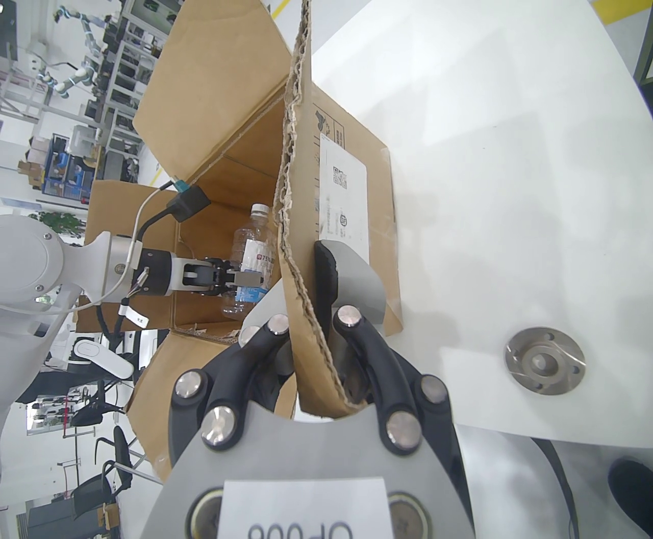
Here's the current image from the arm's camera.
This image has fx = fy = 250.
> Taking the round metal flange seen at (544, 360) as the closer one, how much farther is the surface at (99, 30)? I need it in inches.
Roughly 132.1 inches.
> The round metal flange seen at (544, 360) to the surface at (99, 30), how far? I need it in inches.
Roughly 249.0 inches.
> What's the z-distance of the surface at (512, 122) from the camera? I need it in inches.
Roughly 8.7 inches.
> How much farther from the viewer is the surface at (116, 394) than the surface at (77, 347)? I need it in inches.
Roughly 70.2 inches.
